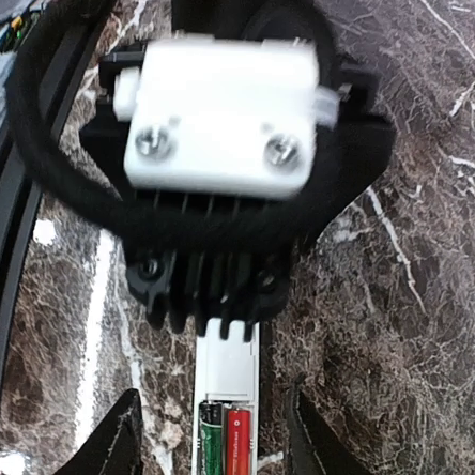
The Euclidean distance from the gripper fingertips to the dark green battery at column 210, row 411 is 62 mm.
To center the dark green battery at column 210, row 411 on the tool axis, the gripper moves 1 mm to the left and 52 mm down.
